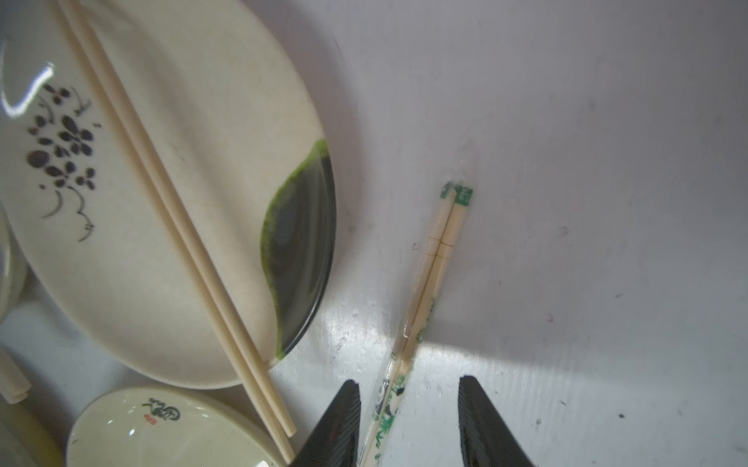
Compared with the jaws, is the plate at <216, 90> on the left or the right?
Options: right | left
left

How far does the hand have to reach forward to get level with the plate at <216, 90>?
Options: 52 mm | 99 mm
52 mm

